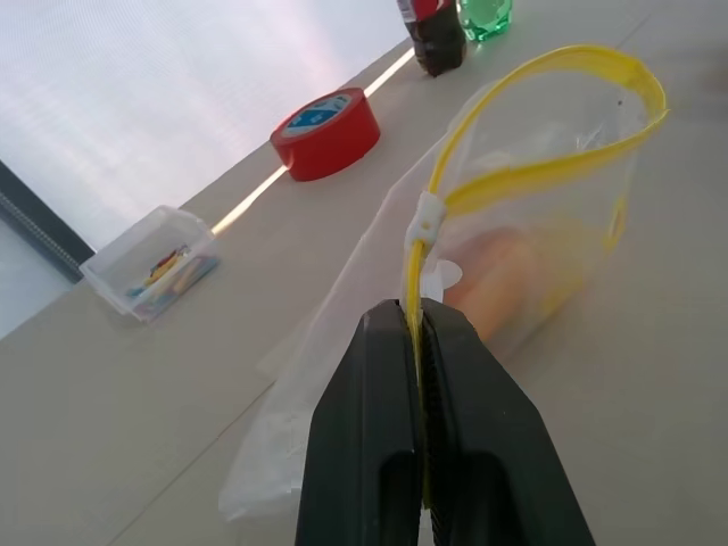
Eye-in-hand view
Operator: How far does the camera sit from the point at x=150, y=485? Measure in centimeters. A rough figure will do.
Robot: approximately 25 cm
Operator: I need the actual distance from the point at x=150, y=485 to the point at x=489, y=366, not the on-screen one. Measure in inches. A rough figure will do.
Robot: approximately 10 in
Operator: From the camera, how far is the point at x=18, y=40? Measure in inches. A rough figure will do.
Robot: approximately 25 in
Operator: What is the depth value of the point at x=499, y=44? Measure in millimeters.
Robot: approximately 537 mm
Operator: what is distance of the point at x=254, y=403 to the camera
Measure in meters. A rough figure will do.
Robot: approximately 0.27 m
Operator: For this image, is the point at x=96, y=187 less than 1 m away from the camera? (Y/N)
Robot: Y
